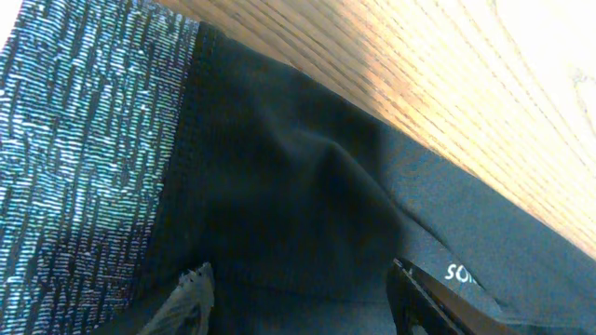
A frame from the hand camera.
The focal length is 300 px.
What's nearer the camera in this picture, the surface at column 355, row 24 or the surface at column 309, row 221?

The surface at column 309, row 221.

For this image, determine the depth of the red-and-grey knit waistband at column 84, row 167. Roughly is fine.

8 cm.

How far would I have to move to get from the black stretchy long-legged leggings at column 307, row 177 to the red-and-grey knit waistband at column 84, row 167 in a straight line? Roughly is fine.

7 cm.

